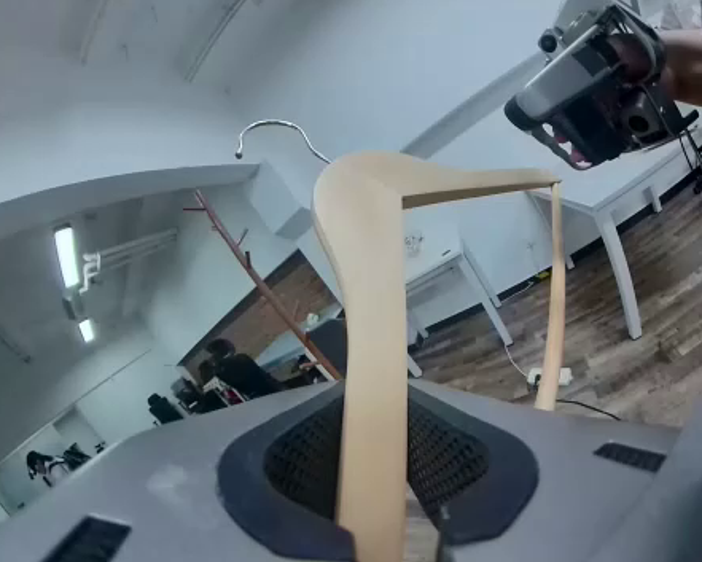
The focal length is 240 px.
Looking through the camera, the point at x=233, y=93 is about 1.74 m away.
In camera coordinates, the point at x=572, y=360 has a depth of 0.93 m.
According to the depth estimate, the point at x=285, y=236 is 2.05 m from the camera.
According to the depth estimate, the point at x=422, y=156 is 1.57 m from the camera.
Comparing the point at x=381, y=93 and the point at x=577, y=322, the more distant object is the point at x=381, y=93.
